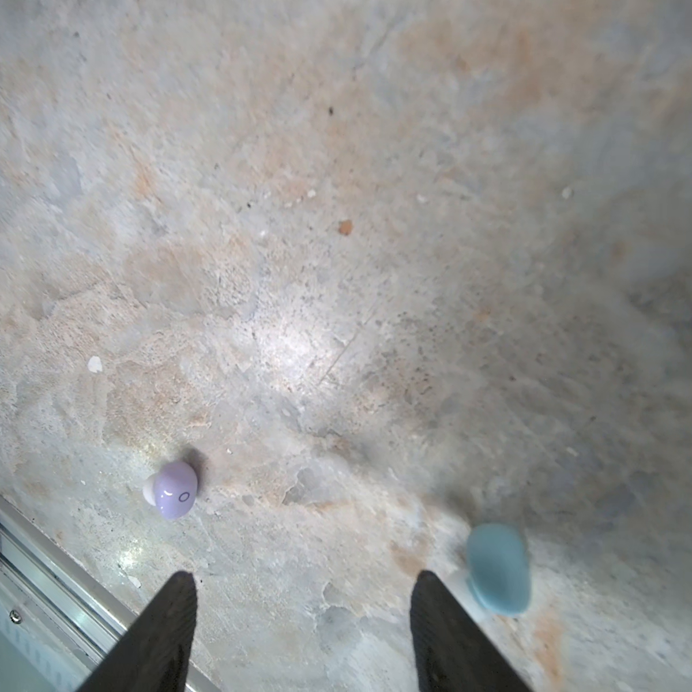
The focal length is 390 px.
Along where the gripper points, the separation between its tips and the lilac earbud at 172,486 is 4.9 cm.
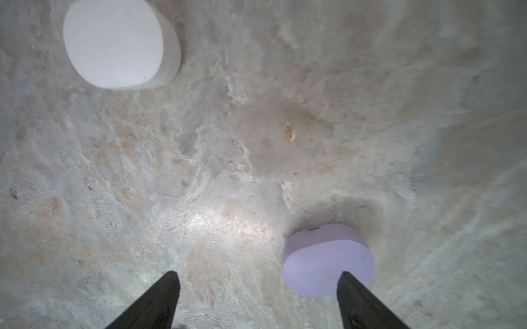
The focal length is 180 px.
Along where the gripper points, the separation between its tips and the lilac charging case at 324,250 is 2.3 cm.
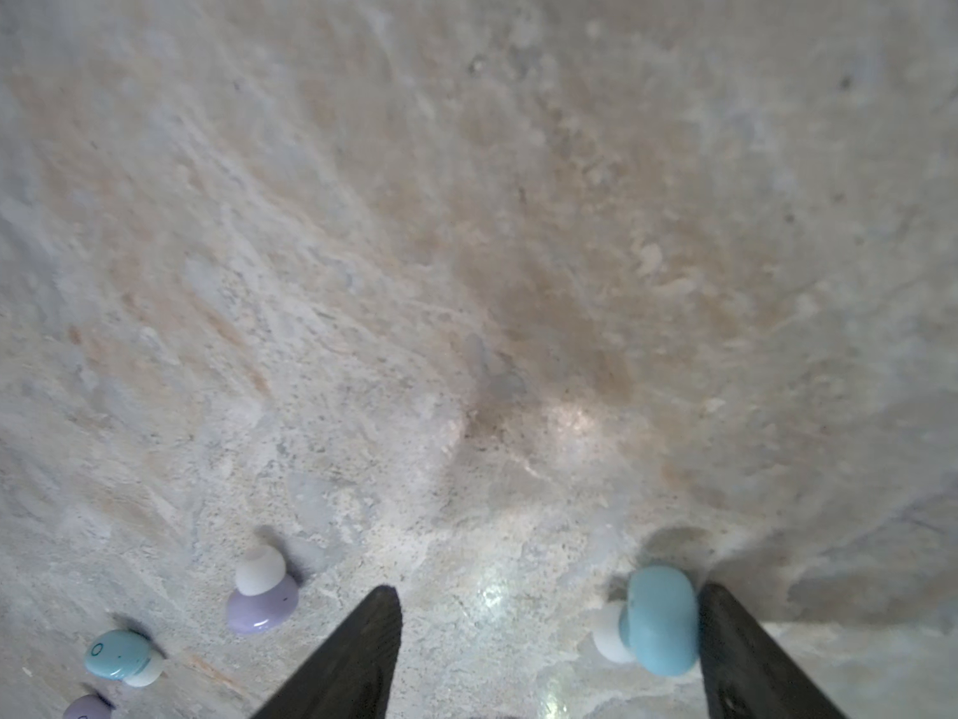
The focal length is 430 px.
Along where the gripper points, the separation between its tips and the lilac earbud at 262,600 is 2.0 cm.
